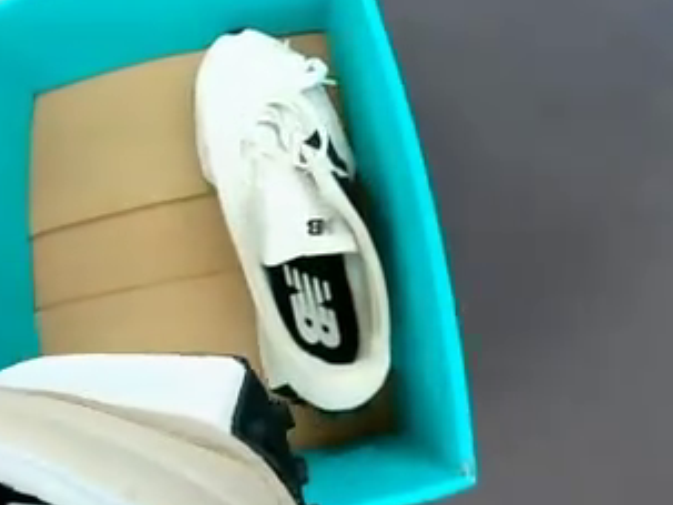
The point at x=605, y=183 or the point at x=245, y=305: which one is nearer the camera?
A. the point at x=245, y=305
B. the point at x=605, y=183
A.
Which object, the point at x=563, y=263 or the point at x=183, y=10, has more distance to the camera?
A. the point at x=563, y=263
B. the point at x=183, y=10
A.
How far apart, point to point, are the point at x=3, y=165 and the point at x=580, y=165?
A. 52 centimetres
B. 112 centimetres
A.
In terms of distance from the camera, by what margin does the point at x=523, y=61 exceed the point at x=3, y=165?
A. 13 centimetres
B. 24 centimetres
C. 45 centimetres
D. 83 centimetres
A.
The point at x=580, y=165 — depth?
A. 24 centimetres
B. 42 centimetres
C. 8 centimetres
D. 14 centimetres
B.
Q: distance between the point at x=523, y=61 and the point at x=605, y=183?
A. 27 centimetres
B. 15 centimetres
B.
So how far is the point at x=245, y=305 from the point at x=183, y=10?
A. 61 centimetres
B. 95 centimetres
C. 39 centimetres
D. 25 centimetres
D.
